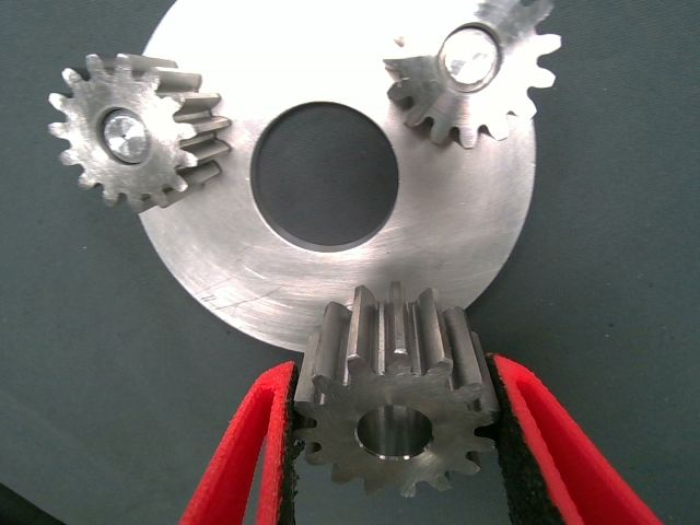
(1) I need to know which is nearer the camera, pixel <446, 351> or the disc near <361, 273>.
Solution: pixel <446, 351>
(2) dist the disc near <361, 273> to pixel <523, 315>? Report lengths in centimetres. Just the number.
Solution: 6.4
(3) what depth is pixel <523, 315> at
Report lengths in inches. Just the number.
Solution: 6.3
